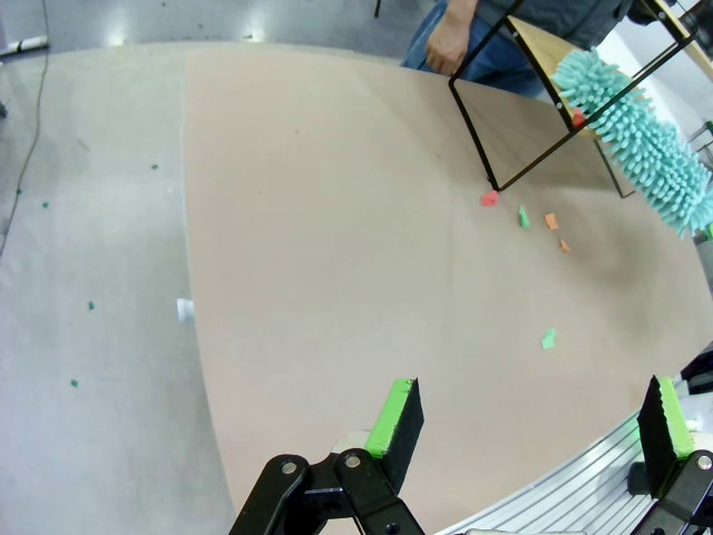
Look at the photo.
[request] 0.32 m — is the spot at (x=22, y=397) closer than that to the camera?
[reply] Nope.
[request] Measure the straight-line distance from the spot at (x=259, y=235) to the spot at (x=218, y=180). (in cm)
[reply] About 7.9 cm.
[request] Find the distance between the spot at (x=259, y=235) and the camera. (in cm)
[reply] About 42.6 cm.
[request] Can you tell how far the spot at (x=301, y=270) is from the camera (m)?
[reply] About 0.439 m.
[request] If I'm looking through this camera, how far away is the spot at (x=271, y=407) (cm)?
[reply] About 36.0 cm.
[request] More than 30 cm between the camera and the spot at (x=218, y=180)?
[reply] Yep.
